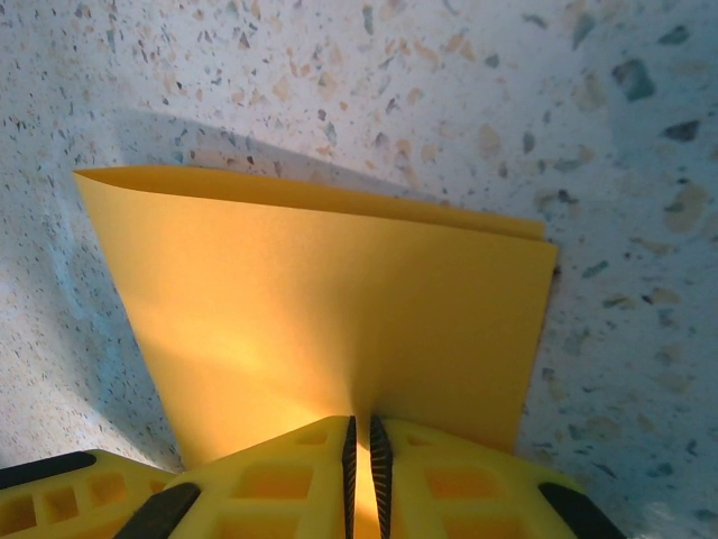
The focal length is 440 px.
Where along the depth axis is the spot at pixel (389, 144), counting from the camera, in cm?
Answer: about 6.8 cm
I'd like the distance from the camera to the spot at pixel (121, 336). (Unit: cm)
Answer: about 14.5 cm
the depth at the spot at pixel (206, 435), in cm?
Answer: about 13.3 cm
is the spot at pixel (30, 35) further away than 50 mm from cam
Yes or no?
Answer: yes
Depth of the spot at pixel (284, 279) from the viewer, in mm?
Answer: about 86 mm
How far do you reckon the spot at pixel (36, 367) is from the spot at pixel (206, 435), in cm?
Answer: about 13.6 cm
